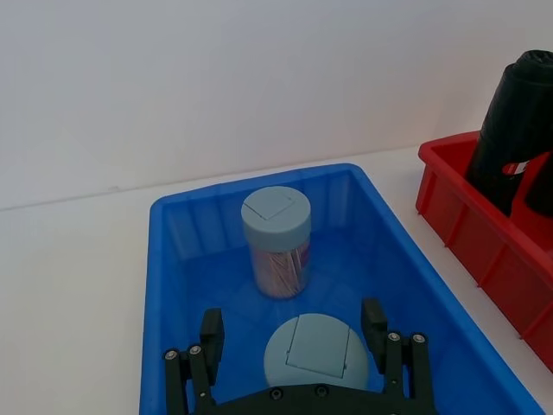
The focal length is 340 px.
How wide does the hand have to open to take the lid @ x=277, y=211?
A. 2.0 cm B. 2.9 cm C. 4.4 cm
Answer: C
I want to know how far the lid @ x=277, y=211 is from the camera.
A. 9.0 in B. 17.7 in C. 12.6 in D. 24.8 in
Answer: A
